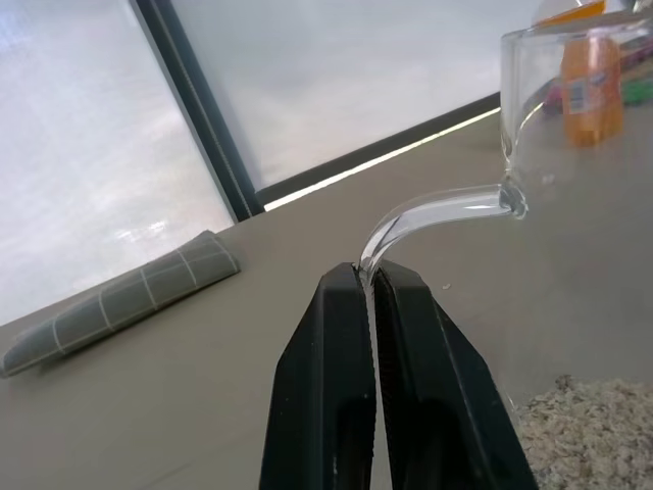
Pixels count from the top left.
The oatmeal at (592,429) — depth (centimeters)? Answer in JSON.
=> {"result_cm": 13.7}
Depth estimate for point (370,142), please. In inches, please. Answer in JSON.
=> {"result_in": 29.5}
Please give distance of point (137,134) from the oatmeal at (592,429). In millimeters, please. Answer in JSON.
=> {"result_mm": 707}
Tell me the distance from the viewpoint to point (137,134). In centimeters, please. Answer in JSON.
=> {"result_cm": 65.9}
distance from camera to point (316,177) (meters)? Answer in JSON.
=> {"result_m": 0.737}
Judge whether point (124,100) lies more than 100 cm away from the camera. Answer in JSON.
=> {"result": false}
